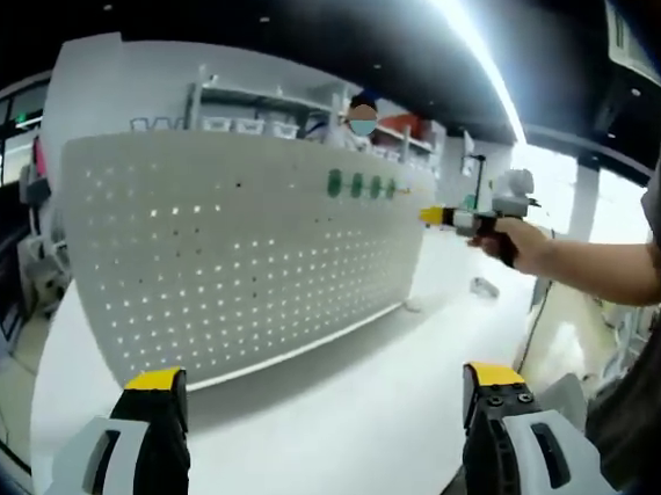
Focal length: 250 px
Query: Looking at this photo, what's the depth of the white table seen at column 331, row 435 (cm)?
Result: 28 cm
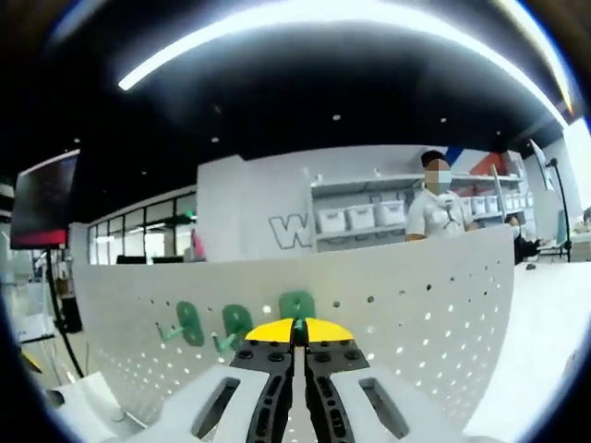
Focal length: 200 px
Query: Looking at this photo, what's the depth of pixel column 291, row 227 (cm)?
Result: 275 cm
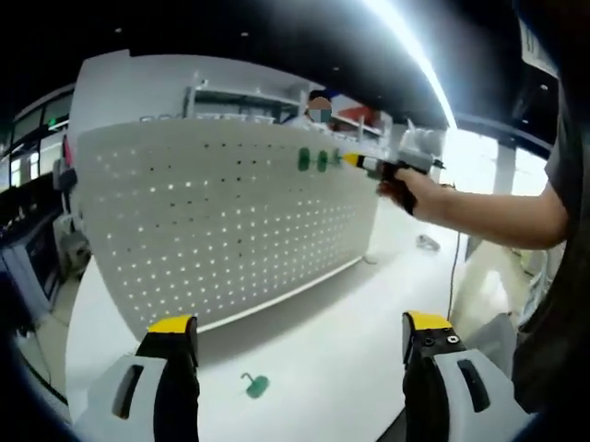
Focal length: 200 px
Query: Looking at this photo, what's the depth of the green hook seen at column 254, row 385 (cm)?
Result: 23 cm
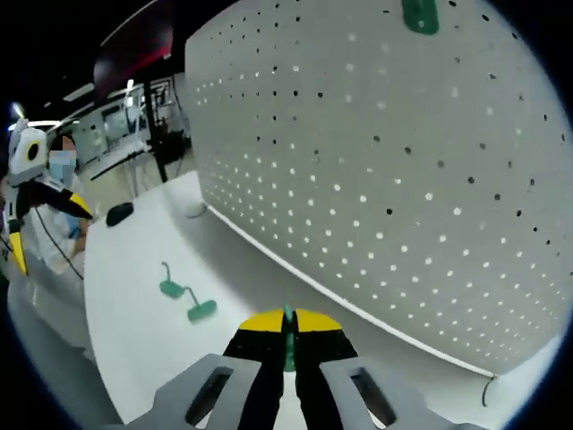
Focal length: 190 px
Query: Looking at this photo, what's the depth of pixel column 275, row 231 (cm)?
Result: 26 cm
